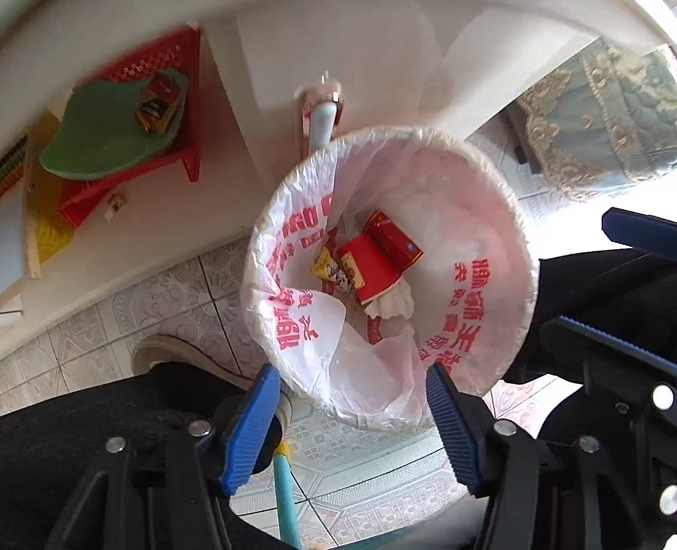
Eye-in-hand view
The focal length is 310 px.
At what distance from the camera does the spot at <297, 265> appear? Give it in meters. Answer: 0.320 m from the camera.
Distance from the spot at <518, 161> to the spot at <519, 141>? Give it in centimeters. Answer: Approximately 5.1 cm.
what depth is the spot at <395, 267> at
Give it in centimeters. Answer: Looks like 42.1 cm.
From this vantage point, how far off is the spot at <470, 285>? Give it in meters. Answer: Roughly 0.335 m.
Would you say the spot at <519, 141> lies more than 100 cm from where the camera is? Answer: No.
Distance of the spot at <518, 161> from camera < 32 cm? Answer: No.
